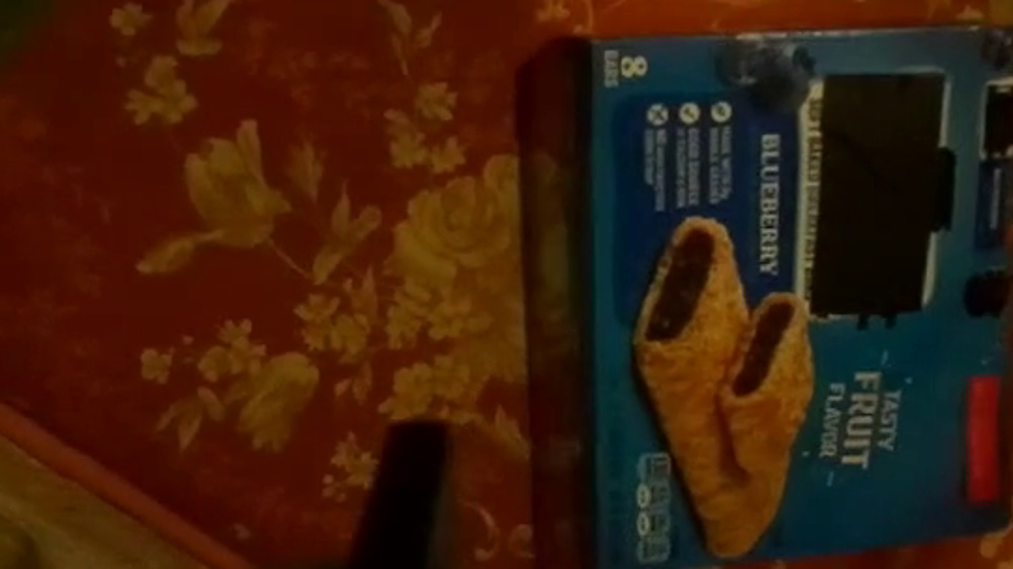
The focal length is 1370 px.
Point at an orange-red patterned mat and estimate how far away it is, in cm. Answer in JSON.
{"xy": [356, 279], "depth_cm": 52.0}
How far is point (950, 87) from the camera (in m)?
0.505
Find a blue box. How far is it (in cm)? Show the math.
Position in the image: (794, 279)
Edges: (805, 555), (808, 33)
Apparent size = √((808 - 805)² + (555 - 33)²) = 522 px
Actual size ≈ 21.0 cm
Distance = focal length · actual size / apparent size = 1370 · 21.0 / 522 = 55.1 cm
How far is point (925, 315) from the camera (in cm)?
53.8
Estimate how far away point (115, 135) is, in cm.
48.9
